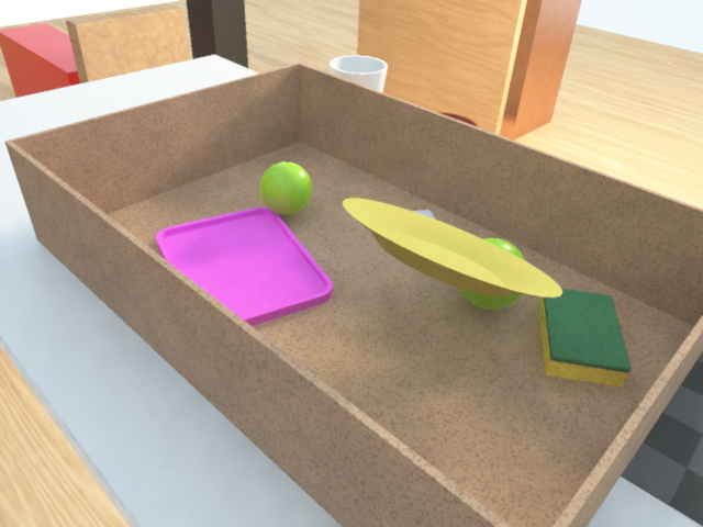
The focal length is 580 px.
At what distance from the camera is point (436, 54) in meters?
2.581

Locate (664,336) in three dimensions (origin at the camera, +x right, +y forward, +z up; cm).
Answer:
(30.3, 56.7, -7.1)

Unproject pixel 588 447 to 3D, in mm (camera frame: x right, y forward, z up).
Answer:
(186, 458, -144)

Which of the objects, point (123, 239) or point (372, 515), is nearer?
point (372, 515)

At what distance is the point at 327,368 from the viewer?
514 mm

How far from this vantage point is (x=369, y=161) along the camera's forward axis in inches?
31.65

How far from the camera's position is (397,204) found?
0.749 m

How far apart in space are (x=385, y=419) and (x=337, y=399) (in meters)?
0.148

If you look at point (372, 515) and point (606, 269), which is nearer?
point (372, 515)

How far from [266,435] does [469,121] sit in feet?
1.750

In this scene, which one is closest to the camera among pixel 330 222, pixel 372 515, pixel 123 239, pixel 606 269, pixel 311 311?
pixel 372 515

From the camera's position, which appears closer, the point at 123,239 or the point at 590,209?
the point at 123,239

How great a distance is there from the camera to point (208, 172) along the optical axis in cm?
78.7

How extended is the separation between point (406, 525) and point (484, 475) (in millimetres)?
118

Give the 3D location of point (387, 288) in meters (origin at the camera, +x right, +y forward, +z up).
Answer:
(0.037, 0.609, -0.026)

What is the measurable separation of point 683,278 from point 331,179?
438 mm

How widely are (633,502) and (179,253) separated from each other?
0.484m

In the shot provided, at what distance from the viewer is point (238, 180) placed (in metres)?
0.783

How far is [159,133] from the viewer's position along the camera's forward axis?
27.81 inches

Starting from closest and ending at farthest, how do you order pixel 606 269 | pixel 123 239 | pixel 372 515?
pixel 372 515
pixel 123 239
pixel 606 269

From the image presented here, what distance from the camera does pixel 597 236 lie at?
613mm

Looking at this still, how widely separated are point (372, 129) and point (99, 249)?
1.298ft

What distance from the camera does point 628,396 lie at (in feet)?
1.647
